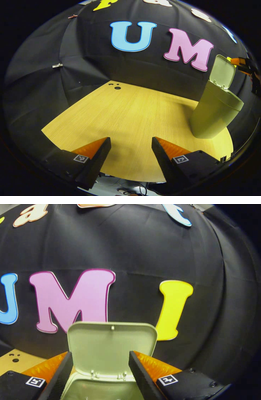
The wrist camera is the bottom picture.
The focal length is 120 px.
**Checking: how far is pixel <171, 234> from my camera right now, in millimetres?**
Close to 385 mm.

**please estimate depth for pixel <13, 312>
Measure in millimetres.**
324 mm or so.

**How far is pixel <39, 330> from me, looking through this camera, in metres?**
0.386 m from the camera.

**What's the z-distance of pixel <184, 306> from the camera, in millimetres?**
About 462 mm from the camera.

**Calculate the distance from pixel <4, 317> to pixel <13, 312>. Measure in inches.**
Approximately 3.9 in.

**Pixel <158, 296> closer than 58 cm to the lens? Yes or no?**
Yes.

